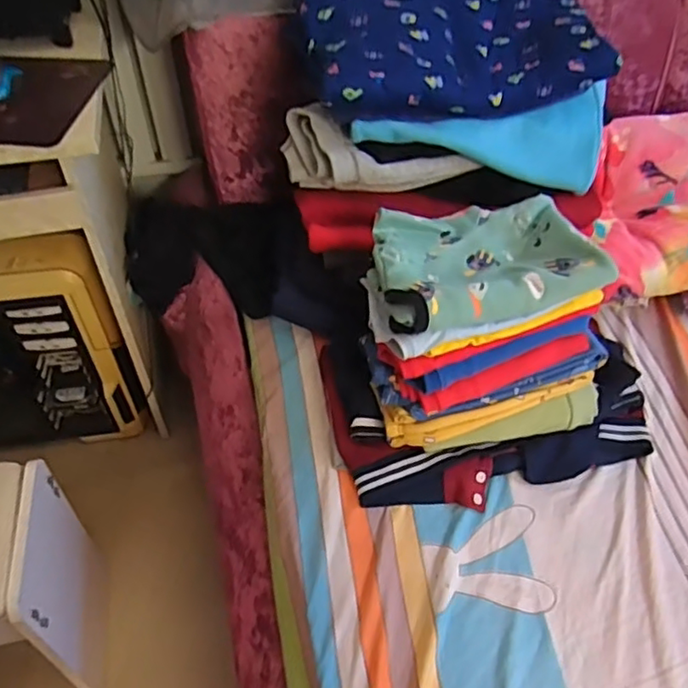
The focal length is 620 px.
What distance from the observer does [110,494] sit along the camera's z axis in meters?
1.163

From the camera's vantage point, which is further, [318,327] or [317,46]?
[318,327]

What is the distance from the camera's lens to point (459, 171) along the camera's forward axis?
3.060ft

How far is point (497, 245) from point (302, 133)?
1.088ft

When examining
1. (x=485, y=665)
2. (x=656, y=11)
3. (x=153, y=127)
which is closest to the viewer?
(x=485, y=665)

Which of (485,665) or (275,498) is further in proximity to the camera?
(275,498)

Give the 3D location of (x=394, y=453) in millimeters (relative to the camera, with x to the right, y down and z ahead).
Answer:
(68, 149, 839)

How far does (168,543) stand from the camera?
1094mm

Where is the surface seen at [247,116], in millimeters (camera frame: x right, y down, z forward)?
(-159, -376, 1046)

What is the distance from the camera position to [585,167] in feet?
3.003

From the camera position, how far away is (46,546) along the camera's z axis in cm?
84.2

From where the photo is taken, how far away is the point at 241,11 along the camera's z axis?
971 millimetres

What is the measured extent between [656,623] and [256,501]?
53.1 cm

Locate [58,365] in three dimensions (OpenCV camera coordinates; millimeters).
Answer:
(-549, 41, 1192)

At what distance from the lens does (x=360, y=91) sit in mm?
824

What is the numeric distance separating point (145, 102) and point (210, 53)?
1.145ft

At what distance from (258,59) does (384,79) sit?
0.287 meters

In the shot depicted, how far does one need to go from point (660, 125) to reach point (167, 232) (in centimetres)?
88.6

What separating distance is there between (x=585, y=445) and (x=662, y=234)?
0.374 meters

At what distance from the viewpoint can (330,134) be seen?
901 mm

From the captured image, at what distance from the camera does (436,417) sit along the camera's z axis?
2.674ft

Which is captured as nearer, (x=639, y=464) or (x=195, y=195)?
(x=639, y=464)

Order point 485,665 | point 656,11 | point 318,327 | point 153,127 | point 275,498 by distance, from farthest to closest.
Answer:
point 153,127, point 656,11, point 318,327, point 275,498, point 485,665
